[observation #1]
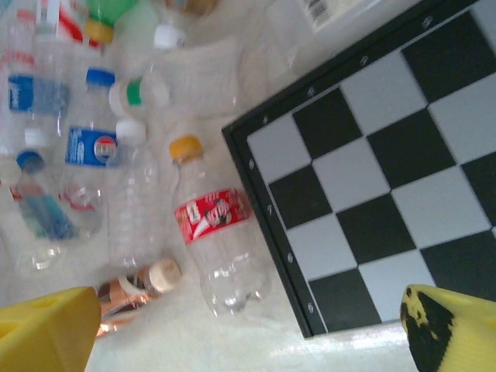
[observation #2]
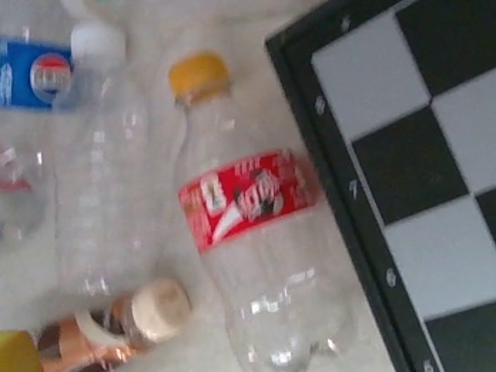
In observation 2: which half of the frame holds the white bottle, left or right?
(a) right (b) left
(b) left
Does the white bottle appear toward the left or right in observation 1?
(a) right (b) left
(b) left
